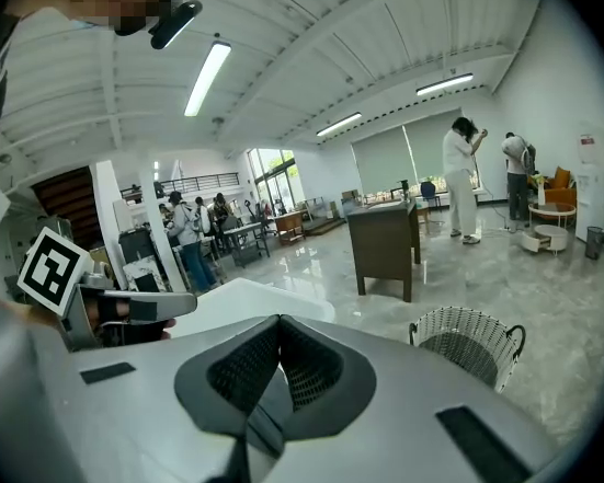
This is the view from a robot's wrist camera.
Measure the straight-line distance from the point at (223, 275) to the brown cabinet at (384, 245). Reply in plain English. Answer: The Euclidean distance from the point at (223, 275) to the brown cabinet at (384, 245) measures 8.6 ft.
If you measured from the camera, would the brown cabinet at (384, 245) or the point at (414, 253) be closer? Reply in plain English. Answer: In this photo, of the brown cabinet at (384, 245) and the point at (414, 253), the one closer to the camera is the brown cabinet at (384, 245).
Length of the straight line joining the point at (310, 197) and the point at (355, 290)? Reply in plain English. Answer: The estimated distance from the point at (355, 290) to the point at (310, 197) is 14.7 ft.
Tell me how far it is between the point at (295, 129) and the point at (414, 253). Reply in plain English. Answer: Measured in 3D, the distance from the point at (295, 129) to the point at (414, 253) is 12.7 ft.
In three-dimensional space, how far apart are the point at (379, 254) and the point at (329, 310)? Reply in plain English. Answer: Measured in 3D, the distance from the point at (379, 254) to the point at (329, 310) is 3.0 ft.
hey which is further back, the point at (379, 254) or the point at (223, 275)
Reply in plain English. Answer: For the point at (379, 254) versus the point at (223, 275), the deeper object is the point at (223, 275).
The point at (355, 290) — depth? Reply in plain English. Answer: The distance from the camera to the point at (355, 290) is 5.2 ft.
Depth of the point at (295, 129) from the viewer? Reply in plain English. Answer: The scene depth at the point at (295, 129) is 12.3 ft.
